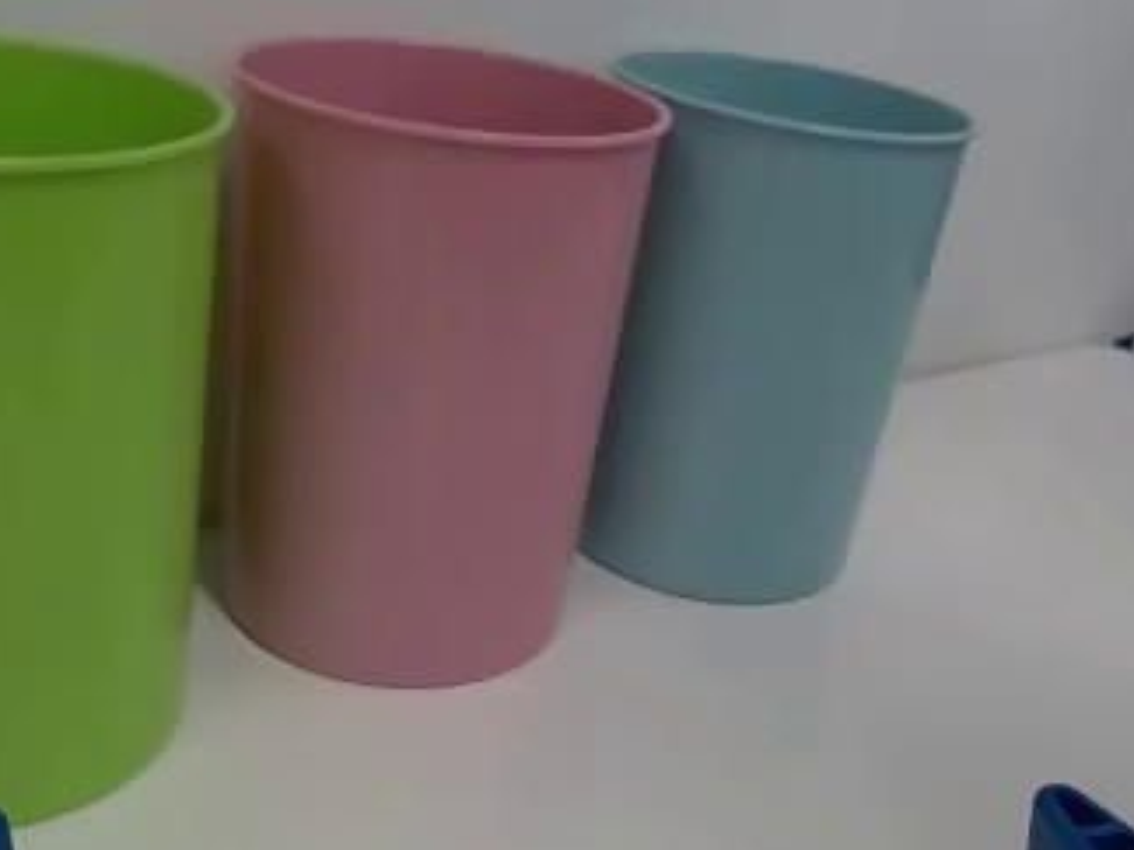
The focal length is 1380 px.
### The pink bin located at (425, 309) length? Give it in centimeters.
Approximately 26.3 cm

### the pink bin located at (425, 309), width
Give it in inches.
Approximately 5.6 in

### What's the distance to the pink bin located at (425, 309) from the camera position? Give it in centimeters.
Approximately 46.9 cm

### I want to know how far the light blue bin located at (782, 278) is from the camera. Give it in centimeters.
Approximately 57.1 cm

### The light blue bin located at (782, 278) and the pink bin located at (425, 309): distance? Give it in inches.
Approximately 6.9 in

